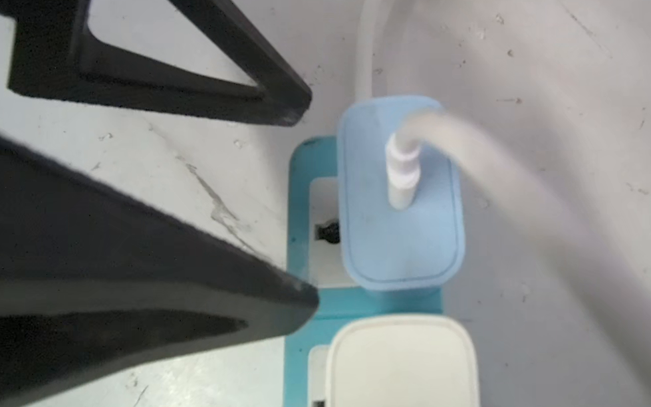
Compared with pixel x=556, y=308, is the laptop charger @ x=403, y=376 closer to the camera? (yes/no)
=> Yes.
